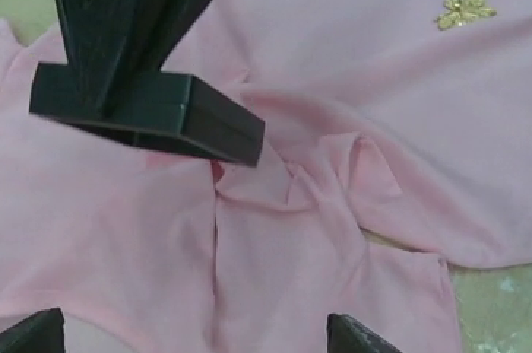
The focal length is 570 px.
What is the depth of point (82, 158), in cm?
40.3
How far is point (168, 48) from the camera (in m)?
0.20
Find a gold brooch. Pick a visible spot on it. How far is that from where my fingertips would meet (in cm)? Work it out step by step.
Where the fingertips would meet: pixel (194, 327), depth ≈ 14.8 cm
Gold brooch: pixel (465, 9), depth ≈ 39.7 cm
Forward = object depth - fingertip depth = 39.7 - 14.8 = 24.9 cm
Right of the fingertips ≈ 17.7 cm
Down from the fingertips ≈ -18.2 cm
Distance = √(forward² + right² + down²) = √(24.9² + 17.7² + (-18.2)²) = 35.6 cm
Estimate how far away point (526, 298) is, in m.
0.32
